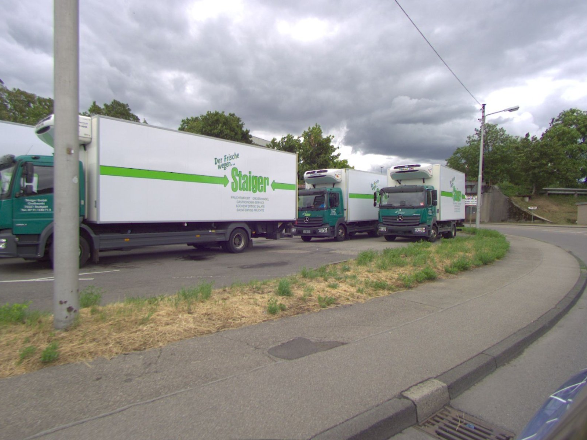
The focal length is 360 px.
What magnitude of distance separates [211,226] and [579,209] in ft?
195

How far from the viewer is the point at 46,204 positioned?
26.2ft

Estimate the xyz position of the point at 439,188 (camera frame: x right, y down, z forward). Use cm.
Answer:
(684, -142, 1762)

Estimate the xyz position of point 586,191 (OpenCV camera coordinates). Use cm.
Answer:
(4429, -413, 5839)

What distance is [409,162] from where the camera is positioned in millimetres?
17569

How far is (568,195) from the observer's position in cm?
5723

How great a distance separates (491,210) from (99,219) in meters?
59.7

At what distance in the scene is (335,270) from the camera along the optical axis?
772cm

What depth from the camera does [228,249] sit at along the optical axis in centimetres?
1251

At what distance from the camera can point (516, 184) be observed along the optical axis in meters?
56.9

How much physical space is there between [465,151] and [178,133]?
215 feet

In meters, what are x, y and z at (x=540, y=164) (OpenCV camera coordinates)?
(35.29, -7.66, 54.64)

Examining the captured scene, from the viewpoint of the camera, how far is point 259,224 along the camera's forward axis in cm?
1403

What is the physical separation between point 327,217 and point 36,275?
39.0 ft

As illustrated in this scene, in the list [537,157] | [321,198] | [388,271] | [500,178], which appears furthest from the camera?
[500,178]

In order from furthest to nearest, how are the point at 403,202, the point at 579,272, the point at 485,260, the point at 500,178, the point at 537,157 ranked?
the point at 500,178
the point at 537,157
the point at 403,202
the point at 485,260
the point at 579,272

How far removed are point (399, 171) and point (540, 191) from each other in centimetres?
5026

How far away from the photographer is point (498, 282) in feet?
24.6

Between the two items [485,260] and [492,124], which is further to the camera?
[492,124]

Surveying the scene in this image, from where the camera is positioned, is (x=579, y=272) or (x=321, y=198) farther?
(x=321, y=198)

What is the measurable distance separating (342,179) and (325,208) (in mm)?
2180

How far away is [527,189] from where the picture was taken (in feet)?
184
